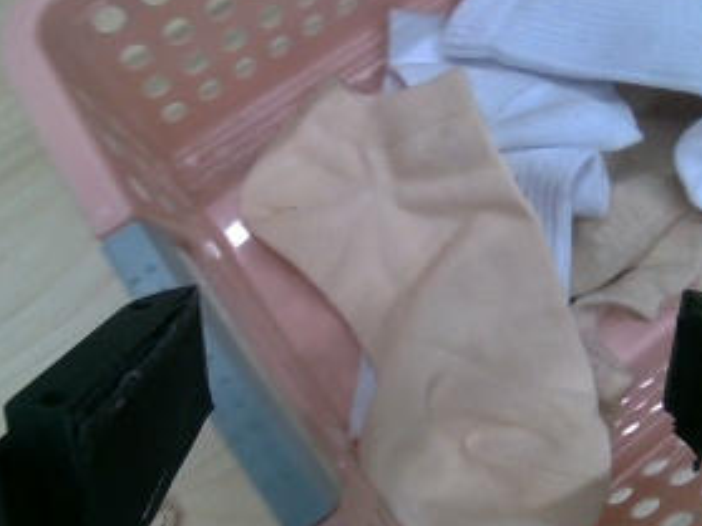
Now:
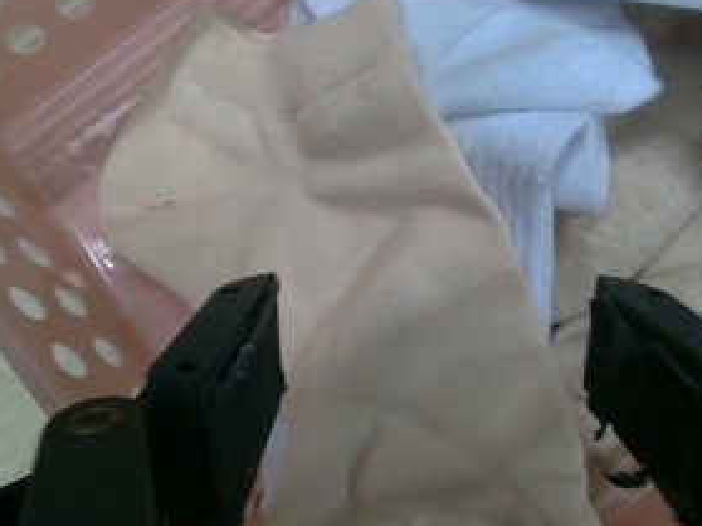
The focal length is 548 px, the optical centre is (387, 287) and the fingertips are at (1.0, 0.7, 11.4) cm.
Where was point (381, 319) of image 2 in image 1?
[450, 288]
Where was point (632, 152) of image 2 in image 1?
[625, 182]
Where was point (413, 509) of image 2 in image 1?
[470, 424]
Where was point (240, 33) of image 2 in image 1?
[351, 95]
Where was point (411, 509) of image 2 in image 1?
[468, 424]
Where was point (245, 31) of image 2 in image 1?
[355, 93]
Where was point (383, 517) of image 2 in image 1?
[446, 433]
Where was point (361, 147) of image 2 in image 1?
[440, 170]
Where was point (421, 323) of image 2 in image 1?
[479, 291]
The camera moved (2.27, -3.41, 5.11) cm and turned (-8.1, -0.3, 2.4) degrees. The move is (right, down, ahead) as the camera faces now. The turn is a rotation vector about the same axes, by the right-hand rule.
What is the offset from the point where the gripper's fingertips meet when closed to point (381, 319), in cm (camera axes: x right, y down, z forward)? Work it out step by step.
In image 1: (450, 288)
Lens distortion: small
With the camera's turn undone = (450, 288) rotated by (8.1, 0.3, -2.4) degrees = (452, 207)
Shift in y = 207 - 319 = -112 px
Pixels from centre = 207 - 287 = -80 px
Depth = (focal length · move down - pixels from centre · move ahead) / shift = (548 · (-3.41) - (-80) · 5.11) / (-112) = (-1868.68 - (-408.8)) / (-112) = -1459.88 / (-112) = 13.0 cm
Right of the camera = (x - centre x) · depth / focal length = (381 - 387) · 13.0 / 548 = -0.1 cm
Down from the camera = (y - centre y) · depth / focal length = (319 - 287) · 13.0 / 548 = 0.8 cm
Offset = (right, down, depth) - fingertips = (-0.1, 0.8, 13.0) - (1.0, 0.7, 11.4) = (-1.1, 0.1, 1.6) cm
Between the fingers? no
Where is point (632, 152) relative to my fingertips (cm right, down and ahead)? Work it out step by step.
In image 1: (625, 182)
Lens distortion: small
With the camera's turn undone = (625, 182) rotated by (8.1, 0.3, -2.4) degrees = (632, 88)
Shift in y = 88 - 152 = -64 px
Pixels from centre = 88 - 287 = -199 px
Depth = (focal length · move down - pixels from centre · move ahead) / shift = (548 · (-3.41) - (-199) · 5.11) / (-64) = (-1868.68 - (-1016.89)) / (-64) = -851.79 / (-64) = 13.3 cm
Right of the camera = (x - centre x) · depth / focal length = (632 - 387) · 13.3 / 548 = 5.9 cm
Down from the camera = (y - centre y) · depth / focal length = (152 - 287) · 13.3 / 548 = -3.3 cm
Offset = (right, down, depth) - fingertips = (5.9, -3.3, 13.3) - (1.0, 0.7, 11.4) = (4.9, -4.0, 1.9) cm
Between the fingers? no
